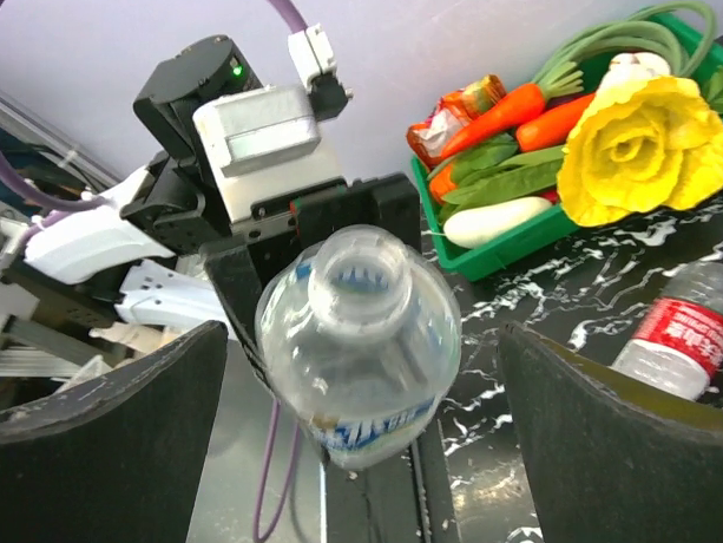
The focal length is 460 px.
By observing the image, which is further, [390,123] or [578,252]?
[390,123]

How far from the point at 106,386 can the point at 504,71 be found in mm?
677

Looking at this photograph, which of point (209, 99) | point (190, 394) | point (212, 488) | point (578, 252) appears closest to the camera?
point (190, 394)

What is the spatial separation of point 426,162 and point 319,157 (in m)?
0.47

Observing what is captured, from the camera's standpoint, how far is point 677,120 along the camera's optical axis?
39.9 centimetres

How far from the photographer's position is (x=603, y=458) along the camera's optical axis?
0.270 ft

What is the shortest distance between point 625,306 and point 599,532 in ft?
1.46

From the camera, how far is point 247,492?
63.9 cm

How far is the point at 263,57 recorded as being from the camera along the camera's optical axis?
61.6 centimetres

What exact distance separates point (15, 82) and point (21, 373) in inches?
76.52

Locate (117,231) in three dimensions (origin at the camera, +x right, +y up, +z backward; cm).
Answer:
(-20.0, 3.2, -38.0)

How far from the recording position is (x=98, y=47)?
59.7 cm

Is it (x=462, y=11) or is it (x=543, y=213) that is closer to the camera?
(x=543, y=213)

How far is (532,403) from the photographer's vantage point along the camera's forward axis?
117 millimetres

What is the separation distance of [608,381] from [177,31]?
659 mm

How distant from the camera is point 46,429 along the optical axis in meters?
0.07

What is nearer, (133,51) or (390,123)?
(133,51)

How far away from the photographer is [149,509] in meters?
0.10

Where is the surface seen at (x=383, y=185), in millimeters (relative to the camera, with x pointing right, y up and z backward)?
(11, 43, -230)

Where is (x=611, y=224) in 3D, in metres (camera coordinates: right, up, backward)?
(0.288, 0.054, -0.524)

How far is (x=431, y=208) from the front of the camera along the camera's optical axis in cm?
62.7

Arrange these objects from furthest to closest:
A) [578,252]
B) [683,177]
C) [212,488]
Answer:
[212,488], [578,252], [683,177]

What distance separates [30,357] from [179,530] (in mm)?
2472
